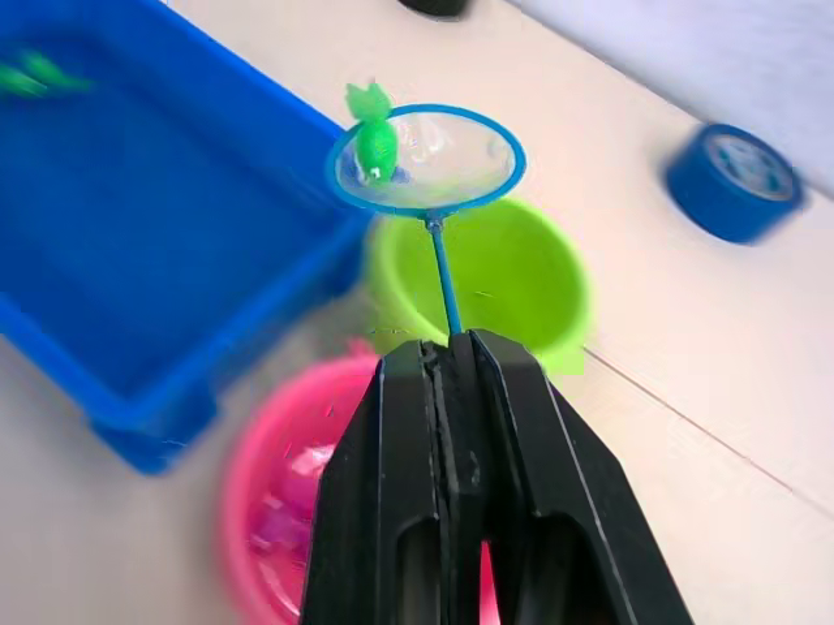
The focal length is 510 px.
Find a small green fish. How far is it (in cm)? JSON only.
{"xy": [383, 149], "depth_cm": 19.3}
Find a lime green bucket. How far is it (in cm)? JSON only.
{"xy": [519, 280], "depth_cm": 30.5}
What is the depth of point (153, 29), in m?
0.336
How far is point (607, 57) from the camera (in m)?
0.623
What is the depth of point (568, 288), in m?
0.284
